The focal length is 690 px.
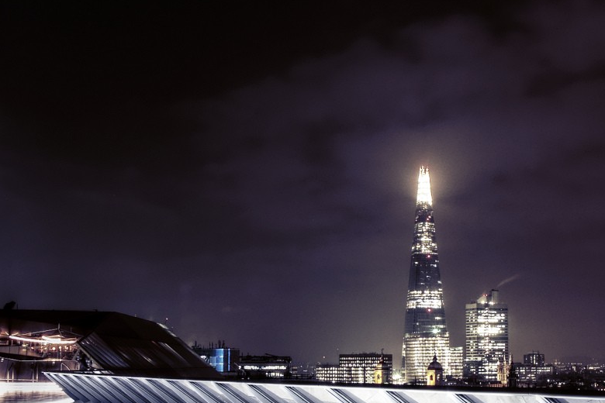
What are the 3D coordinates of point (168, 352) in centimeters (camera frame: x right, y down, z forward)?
(-1514, 1750, 7985)

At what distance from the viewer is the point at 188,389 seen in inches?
770

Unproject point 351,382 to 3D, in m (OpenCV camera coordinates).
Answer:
(0.91, 3.30, 12.24)

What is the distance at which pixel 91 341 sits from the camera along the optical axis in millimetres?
68297

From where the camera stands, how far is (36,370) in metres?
72.7

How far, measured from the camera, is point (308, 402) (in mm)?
13795

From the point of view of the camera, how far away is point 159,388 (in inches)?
867

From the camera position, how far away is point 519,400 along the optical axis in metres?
9.37

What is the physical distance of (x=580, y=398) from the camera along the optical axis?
8.26 metres

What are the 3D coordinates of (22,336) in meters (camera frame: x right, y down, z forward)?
(-30.61, 15.20, 78.63)

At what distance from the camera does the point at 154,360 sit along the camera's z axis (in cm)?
6988

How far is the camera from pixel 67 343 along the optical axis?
250 feet

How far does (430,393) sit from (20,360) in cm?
6876
